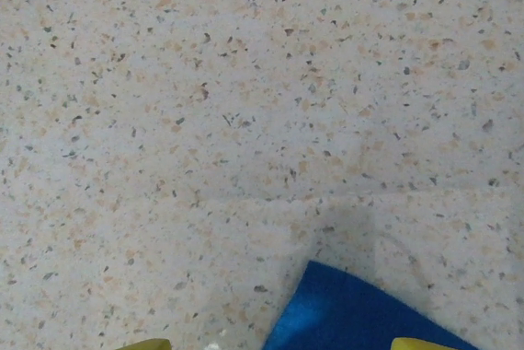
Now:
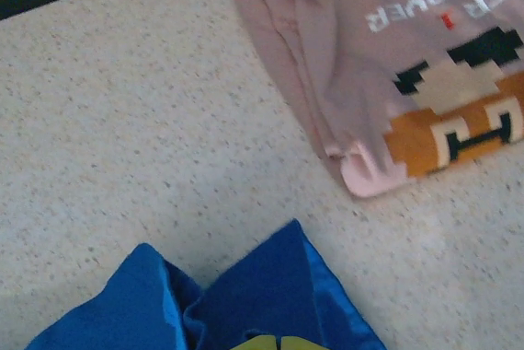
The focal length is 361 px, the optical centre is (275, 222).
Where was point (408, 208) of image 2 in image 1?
out of view
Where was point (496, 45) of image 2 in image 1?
out of view
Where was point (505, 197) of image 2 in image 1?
out of view
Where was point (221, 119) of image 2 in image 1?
out of view
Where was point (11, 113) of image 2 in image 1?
[53, 96]
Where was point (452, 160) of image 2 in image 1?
out of view
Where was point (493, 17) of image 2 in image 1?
out of view
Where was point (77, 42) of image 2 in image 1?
out of view
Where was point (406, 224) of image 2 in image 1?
out of view
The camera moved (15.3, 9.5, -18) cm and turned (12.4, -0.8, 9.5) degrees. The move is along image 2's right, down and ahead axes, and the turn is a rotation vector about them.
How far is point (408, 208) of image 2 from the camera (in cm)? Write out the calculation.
Same point in image 1: out of view, so can't triangulate
Depth: about 24.1 cm
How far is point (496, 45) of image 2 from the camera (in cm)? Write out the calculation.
Same point in image 1: out of view, so can't triangulate
Depth: about 22.5 cm
